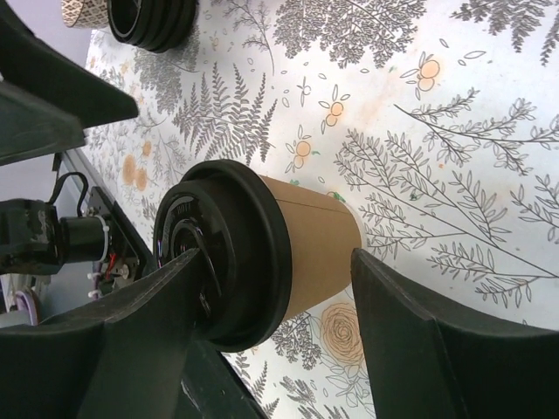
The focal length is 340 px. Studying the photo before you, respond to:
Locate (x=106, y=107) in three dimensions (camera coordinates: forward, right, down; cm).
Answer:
(22.8, -11.6, -7.1)

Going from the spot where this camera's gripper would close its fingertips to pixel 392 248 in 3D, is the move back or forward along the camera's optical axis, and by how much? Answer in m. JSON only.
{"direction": "forward", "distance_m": 0.051}

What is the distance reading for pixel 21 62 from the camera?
0.21m

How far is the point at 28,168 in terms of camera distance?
25.94 inches

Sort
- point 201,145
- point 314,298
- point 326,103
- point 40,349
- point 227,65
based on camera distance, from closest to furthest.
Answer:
point 40,349 → point 314,298 → point 326,103 → point 227,65 → point 201,145

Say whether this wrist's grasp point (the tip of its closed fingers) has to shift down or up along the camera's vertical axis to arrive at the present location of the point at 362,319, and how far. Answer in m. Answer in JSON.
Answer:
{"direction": "down", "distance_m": 0.021}

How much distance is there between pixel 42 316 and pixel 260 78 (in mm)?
765

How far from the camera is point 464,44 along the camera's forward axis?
0.570 feet

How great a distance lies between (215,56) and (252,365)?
0.28m

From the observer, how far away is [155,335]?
9.4cm

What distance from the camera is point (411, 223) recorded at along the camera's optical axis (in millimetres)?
192

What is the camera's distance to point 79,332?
2.46 inches

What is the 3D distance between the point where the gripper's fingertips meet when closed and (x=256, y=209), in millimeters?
24

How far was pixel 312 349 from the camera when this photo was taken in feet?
0.79

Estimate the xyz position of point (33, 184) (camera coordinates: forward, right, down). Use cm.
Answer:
(67.8, -49.2, -5.7)

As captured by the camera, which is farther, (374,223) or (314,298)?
(374,223)

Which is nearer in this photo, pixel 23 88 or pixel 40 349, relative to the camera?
pixel 40 349

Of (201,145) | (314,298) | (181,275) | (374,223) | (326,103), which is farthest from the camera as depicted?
(201,145)

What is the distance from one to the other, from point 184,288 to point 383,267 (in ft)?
0.23

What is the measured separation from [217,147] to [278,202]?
0.18 metres

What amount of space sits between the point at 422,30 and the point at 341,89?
0.06m

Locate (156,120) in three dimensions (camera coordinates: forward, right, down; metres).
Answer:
(0.400, -0.144, -0.108)

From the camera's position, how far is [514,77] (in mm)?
159

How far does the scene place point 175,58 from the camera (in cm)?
37.2

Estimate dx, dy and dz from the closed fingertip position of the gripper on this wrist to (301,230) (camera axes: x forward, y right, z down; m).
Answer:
(0.009, 0.011, -0.011)

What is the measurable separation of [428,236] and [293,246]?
8.4cm

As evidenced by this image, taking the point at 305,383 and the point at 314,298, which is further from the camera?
the point at 305,383
